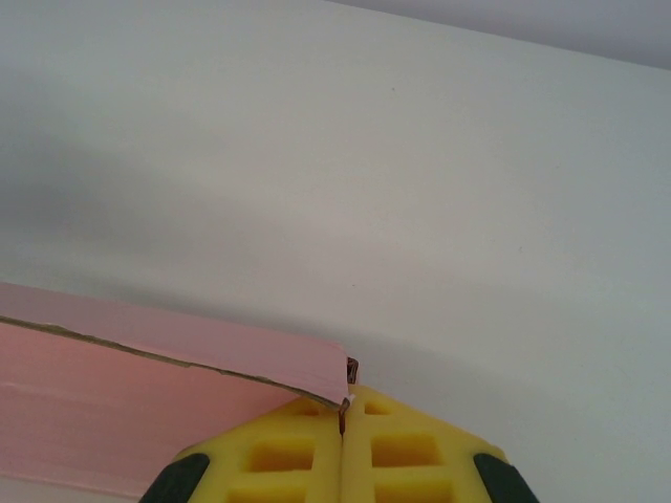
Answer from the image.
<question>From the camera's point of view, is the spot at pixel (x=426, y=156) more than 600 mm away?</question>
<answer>No.</answer>
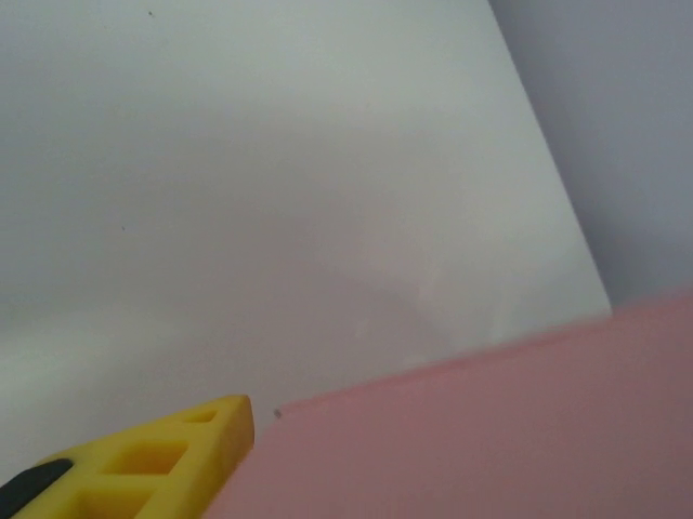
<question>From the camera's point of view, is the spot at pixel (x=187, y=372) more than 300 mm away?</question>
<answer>No.</answer>
